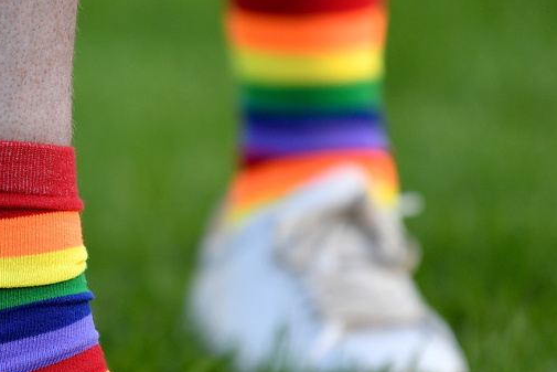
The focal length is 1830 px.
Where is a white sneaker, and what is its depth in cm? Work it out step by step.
Position in the image: (321, 291)
Edges: (201, 248), (464, 355)
Size in the image = sqrt((464 - 201)^2 + (355 - 248)^2) = 284 px
Actual size ≈ 16.4 cm
Depth = focal length * actual size / size in the image = 1830 * 16.4 / 284 = 105.7 cm
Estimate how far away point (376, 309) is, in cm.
101.5
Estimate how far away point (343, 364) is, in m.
0.998
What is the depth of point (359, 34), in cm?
111.8
